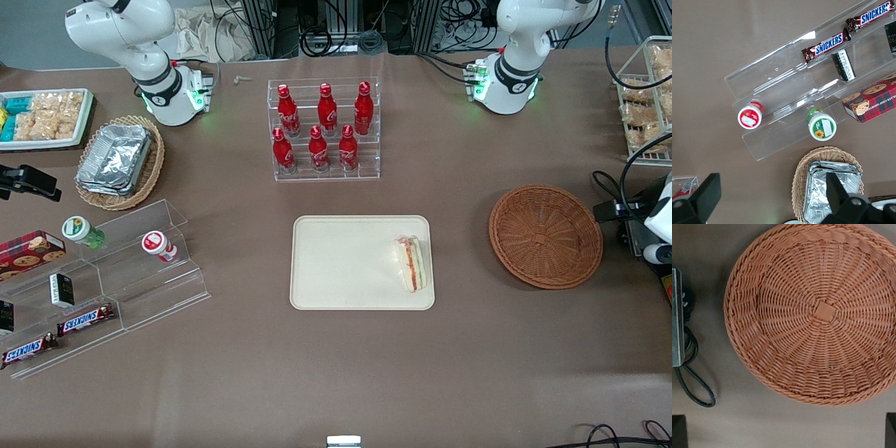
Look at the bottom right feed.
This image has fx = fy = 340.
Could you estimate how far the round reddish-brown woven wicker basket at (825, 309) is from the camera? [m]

0.520

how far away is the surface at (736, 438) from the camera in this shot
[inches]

27.5

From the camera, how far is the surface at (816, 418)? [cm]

63.6

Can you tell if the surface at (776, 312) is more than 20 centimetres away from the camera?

yep

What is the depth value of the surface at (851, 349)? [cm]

54.2

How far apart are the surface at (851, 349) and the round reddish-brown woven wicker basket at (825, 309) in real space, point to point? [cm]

8.0

